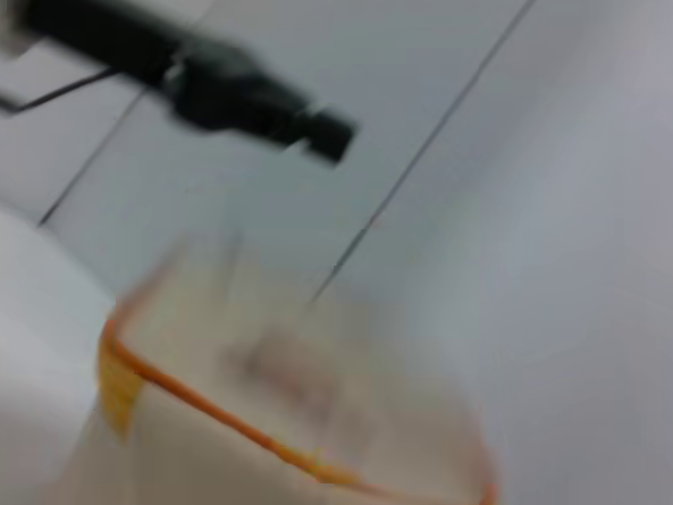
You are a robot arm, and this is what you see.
The range from the camera to pixel x=171, y=200 is 31.6 inches.
In this photo, of pixel x=607, y=120 and pixel x=83, y=171, the one closer to the camera is pixel x=607, y=120.
Looking through the camera, pixel x=629, y=241 is about 22.7 inches away.
The range from the camera to pixel x=150, y=126 is 33.9 inches.
From the viewpoint of this photo, pixel x=639, y=24 is 24.4 inches away.
From the viewpoint of this photo, pixel x=569, y=258 is 23.4 inches away.
